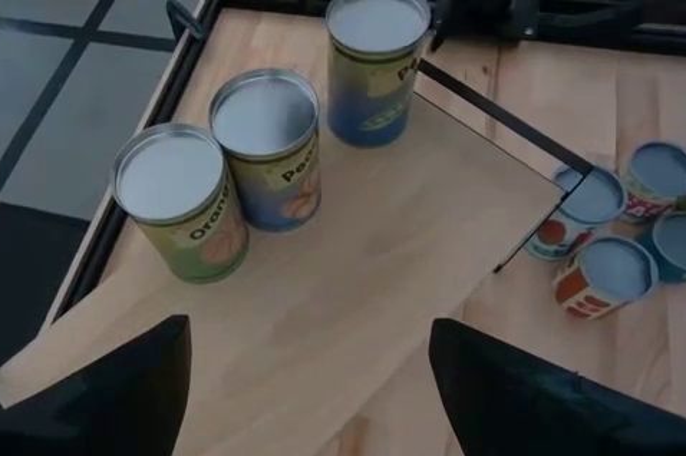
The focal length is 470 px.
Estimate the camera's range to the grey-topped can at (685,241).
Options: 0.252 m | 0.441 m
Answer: 0.441 m
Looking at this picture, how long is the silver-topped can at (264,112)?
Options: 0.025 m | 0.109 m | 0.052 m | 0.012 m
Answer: 0.109 m
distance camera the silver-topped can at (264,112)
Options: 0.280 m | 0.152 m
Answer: 0.280 m
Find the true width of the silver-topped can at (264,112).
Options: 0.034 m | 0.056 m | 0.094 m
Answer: 0.056 m
